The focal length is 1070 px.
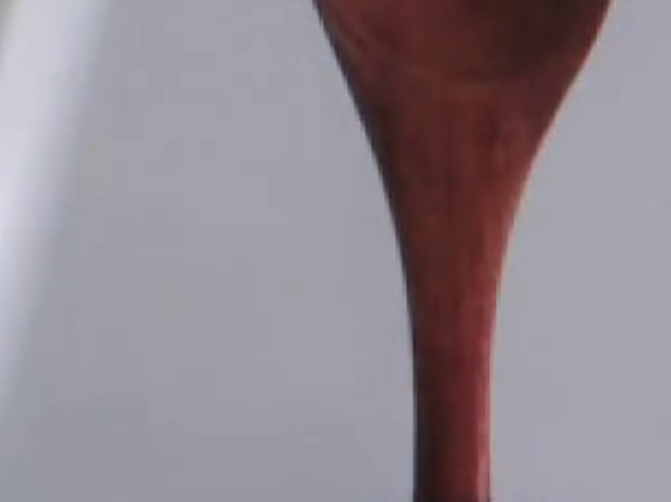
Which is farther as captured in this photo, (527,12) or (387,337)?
(387,337)

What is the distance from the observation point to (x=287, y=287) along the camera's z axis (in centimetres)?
21.2

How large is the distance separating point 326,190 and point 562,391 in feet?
0.202

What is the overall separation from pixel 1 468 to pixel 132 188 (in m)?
0.058

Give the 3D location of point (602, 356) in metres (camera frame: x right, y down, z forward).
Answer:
(0.053, 0.021, 0.210)

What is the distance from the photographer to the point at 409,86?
0.109m

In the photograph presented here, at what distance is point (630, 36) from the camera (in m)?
0.221

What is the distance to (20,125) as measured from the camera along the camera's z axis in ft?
0.703

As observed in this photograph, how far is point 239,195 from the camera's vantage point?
0.707 ft

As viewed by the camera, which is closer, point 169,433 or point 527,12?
point 527,12

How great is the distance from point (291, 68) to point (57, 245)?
5.7 cm

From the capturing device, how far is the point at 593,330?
0.211 meters

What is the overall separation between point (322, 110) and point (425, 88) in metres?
0.111

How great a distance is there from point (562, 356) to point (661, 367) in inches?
0.79

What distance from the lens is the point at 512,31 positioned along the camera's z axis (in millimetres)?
111

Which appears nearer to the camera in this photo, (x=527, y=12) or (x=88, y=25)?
(x=527, y=12)

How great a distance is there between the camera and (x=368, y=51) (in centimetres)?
11.0

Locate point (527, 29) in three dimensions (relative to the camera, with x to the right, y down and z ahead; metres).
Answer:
(0.020, -0.023, 0.111)

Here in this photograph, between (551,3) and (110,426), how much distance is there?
130 mm

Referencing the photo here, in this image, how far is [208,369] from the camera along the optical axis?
0.688ft

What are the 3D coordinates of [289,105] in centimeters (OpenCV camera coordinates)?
(-0.9, -2.9, 21.9)
